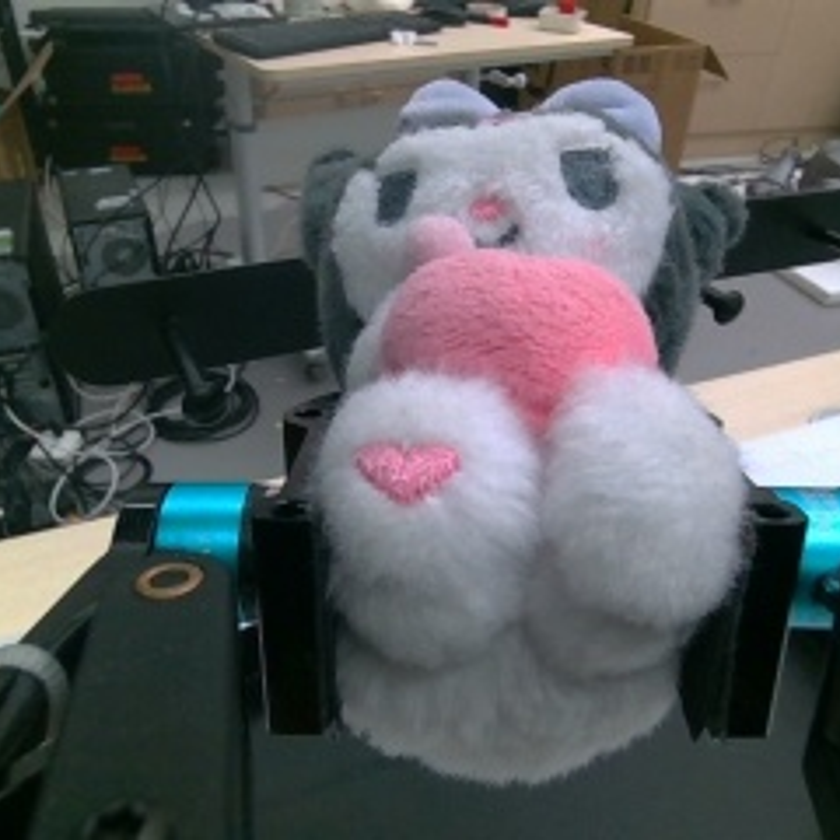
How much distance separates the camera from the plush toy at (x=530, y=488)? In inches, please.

2.8

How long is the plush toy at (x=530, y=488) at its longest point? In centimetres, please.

7.7

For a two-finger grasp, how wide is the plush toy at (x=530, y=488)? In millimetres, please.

38

